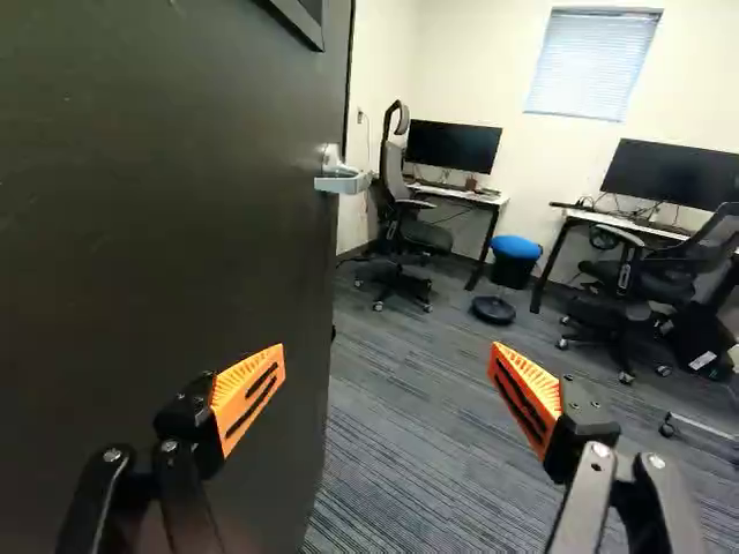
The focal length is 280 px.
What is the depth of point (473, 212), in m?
2.720
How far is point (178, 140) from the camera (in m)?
0.188
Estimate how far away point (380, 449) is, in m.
1.077
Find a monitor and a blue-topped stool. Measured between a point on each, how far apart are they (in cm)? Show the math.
Monitor: at (442, 144), depth ≈ 243.2 cm
Blue-topped stool: at (516, 254), depth ≈ 170.2 cm
Offset in the image plane ≈ 110.7 cm
Depth offset = 243.2 − 170.2 = 73.0 cm
Straight-line distance = √(offset in the image plane² + depth offset²) = √(110.7² + 73.0²) = 132.6 cm
